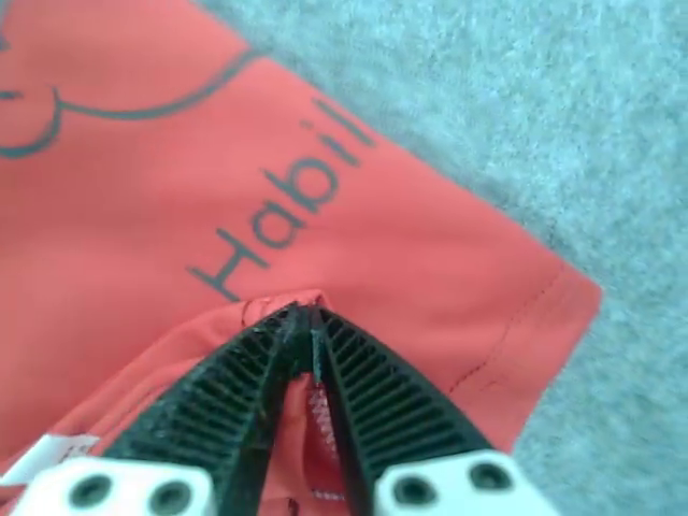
**the depth at the curved dark outline drawing at (x=151, y=113)? (in centimeters) Number only.**
13.2

**From where this photo was taken, how far away is the red shirt at (x=429, y=246)? (in centimeters) Number only.**
14.3

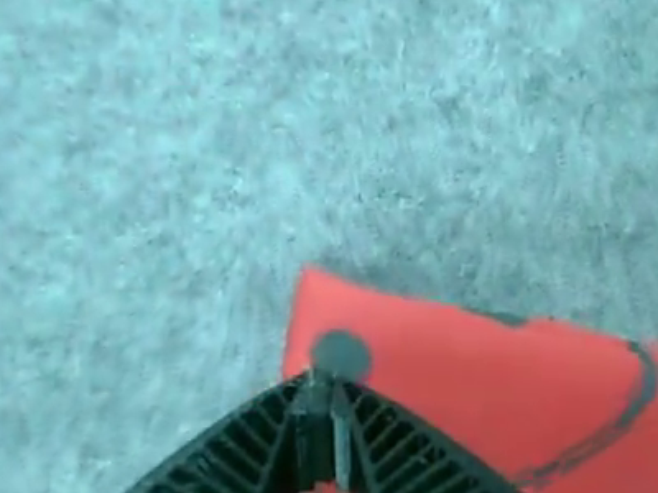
**the depth at the folded red shirt at (x=472, y=368)? (in centimeters) Number only.**
13.3

**From where this photo was taken, how far away is the surface at (x=639, y=368)? (in centimeters) Number only.**
13.2

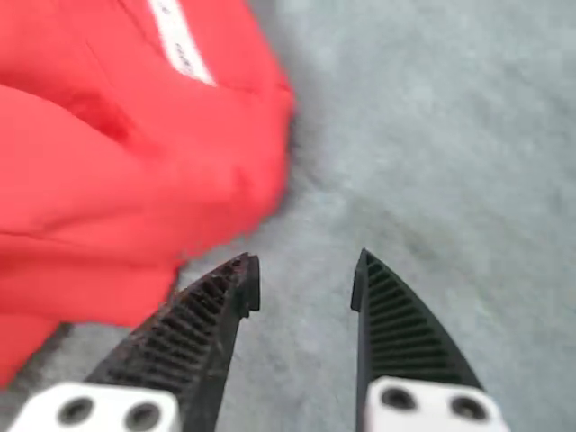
**the depth at the red shirt at (x=118, y=153)? (in centimeters) Number only.**
16.0

**From where this photo was taken, how far away is the surface at (x=301, y=396)? (in centimeters) Number only.**
19.1

